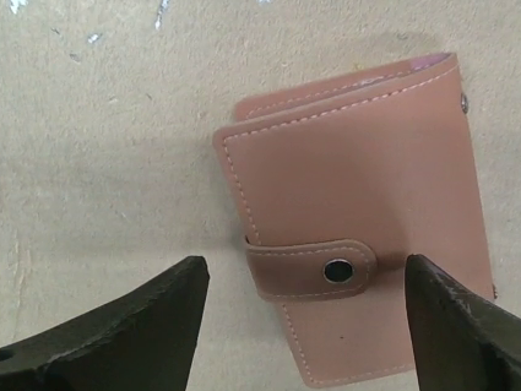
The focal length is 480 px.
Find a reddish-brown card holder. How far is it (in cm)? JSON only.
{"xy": [354, 194], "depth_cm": 14.6}
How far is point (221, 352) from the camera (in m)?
0.187
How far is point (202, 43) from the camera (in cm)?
14.6
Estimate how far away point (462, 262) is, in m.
0.163
